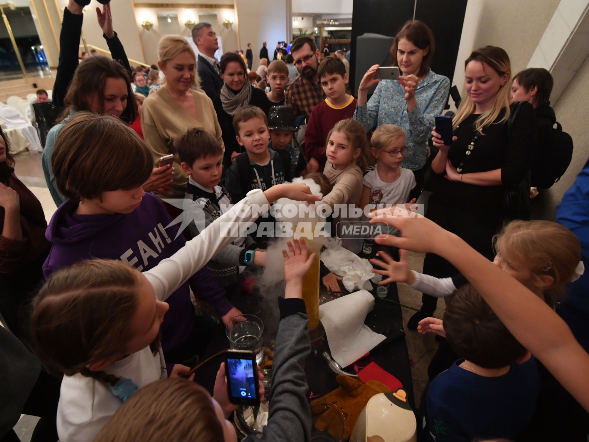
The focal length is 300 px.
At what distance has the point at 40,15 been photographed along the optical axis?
11.1 m

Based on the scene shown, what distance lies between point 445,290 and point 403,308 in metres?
1.00

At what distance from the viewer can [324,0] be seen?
17.4 m

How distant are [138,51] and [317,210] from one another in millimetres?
15915

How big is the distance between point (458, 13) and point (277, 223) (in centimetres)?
496

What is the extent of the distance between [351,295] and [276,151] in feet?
5.07

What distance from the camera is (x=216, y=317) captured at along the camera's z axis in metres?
1.67

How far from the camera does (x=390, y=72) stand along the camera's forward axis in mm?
2360

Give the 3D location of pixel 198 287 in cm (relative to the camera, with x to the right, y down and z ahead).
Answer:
(-50, 34, 152)

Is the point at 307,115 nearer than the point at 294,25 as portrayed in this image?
Yes

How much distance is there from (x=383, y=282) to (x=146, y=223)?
1.08 m

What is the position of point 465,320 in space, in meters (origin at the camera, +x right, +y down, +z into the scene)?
(0.59, 0.34, 1.03)

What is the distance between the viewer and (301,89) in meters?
3.46

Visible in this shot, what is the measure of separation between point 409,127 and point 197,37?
2.63 m

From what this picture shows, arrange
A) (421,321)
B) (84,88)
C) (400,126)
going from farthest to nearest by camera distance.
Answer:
(400,126) > (84,88) > (421,321)

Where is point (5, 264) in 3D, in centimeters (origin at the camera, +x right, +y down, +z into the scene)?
(-138, 21, 140)

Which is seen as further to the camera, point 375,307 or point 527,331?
point 375,307

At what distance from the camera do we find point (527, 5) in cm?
344

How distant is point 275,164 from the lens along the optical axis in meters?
2.37

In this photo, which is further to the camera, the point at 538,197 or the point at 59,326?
the point at 538,197

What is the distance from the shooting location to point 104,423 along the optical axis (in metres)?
0.79

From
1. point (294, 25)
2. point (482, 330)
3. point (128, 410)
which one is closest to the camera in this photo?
point (128, 410)

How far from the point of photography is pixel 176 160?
2221mm
